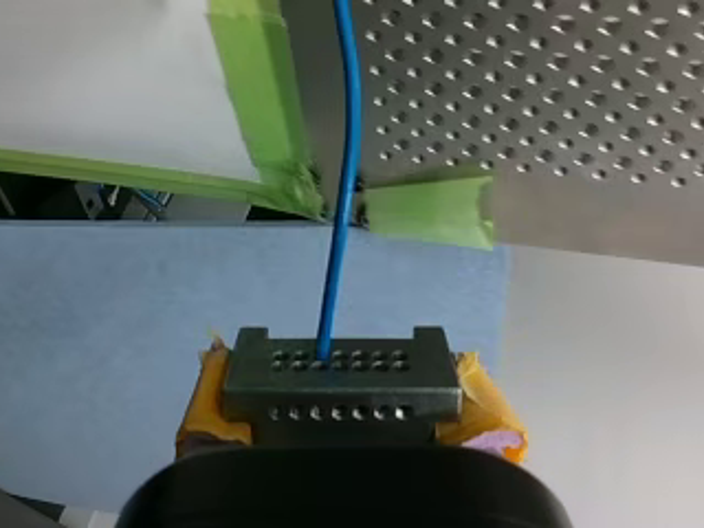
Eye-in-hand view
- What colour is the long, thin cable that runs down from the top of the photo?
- The cable is blue.
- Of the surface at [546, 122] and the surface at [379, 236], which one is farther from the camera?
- The surface at [379, 236], I'd say.
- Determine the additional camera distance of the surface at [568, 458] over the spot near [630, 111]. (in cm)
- It's 46.9 centimetres farther away.
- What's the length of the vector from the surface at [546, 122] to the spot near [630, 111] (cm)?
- Roughly 4.1 centimetres.
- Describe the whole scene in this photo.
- A wrist or gripper camera looks past a dark metal gripper with rows of holes and orange-yellow wrapping on either side, with a thin blue cable running up from it. Beyond it are a light blue surface, a pale grey surface and a perforated metal panel. Strips of green tape run along the edges of a white sheet at the upper left and across the join near the cable.
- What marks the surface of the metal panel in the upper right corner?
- Rows of small round holes
